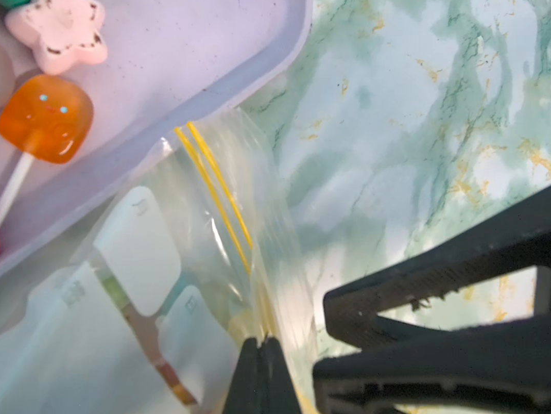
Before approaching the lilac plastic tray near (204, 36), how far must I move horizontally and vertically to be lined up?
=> 1.8 cm to the left and 6.9 cm up
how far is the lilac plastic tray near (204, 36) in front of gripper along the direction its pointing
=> around 6.9 cm
